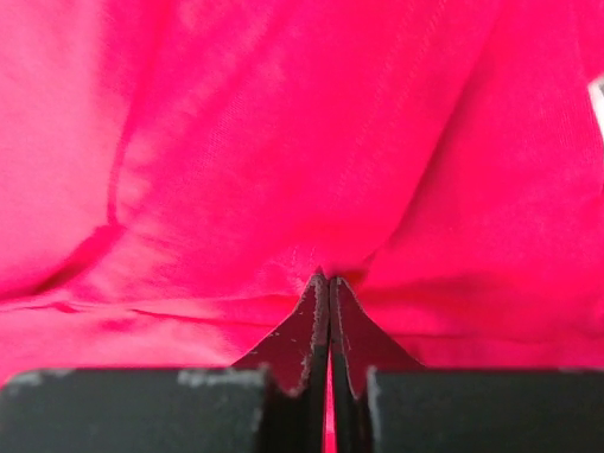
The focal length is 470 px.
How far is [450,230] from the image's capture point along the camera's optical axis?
0.14 metres

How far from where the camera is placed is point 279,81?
0.14 metres

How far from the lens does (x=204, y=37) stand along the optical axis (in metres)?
0.15

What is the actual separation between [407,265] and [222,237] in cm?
6.3

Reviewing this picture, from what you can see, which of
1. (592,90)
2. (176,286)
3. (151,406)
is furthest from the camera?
(176,286)

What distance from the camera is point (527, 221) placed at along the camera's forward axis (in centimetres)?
13.7

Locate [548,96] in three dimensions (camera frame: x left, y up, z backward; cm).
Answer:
(-6.8, 3.6, -12.3)

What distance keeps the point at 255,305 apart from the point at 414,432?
0.480 ft

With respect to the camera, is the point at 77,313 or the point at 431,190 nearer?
the point at 431,190

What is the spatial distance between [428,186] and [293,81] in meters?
0.05

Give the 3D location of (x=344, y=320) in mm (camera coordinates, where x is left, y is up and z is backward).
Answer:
(-10, -21, -104)

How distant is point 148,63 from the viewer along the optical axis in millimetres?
163

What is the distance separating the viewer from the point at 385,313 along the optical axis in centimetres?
15.9

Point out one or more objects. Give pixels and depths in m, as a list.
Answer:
- shirt [305,117]: 0.143 m

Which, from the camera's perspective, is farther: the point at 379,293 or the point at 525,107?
the point at 379,293

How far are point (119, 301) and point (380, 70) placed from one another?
0.13m

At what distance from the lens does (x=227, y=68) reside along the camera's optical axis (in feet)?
0.49

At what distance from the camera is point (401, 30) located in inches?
5.10
